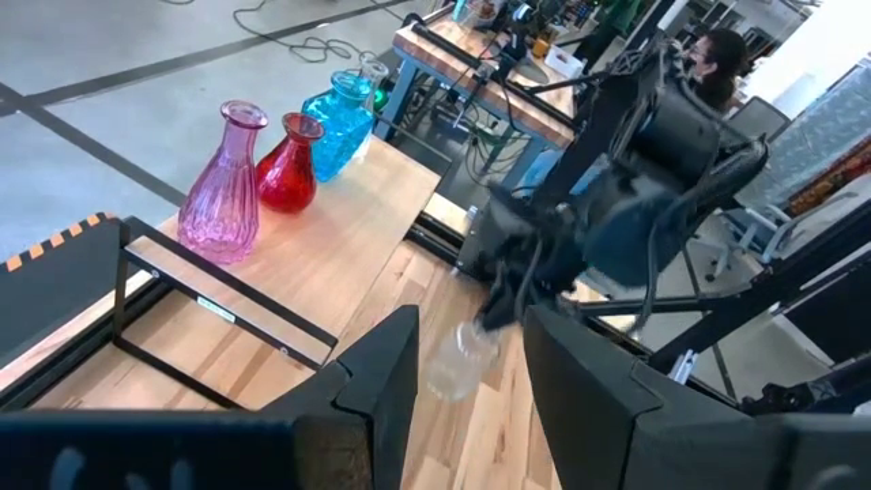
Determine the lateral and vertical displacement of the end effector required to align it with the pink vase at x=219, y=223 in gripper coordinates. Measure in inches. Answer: 8.1 in left and 2.2 in down
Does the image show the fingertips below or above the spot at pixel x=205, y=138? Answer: below
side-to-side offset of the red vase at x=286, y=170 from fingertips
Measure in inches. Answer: 6.8 in left
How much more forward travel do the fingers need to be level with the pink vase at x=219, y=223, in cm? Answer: about 27.6 cm
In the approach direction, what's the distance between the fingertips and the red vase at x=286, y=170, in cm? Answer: about 37.0 cm
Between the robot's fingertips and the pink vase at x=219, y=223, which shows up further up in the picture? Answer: the pink vase at x=219, y=223
